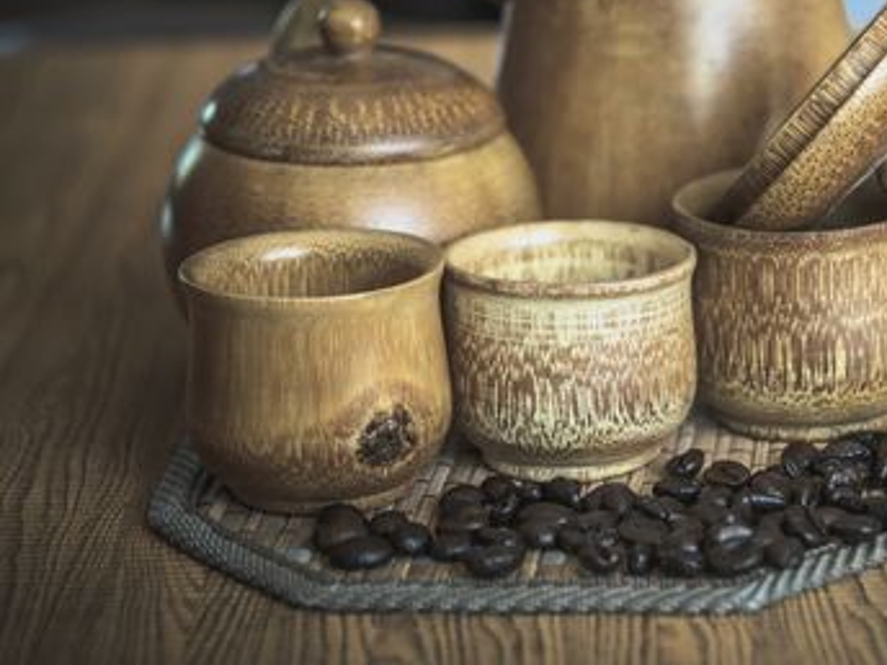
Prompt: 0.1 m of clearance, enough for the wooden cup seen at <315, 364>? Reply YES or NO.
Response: YES.

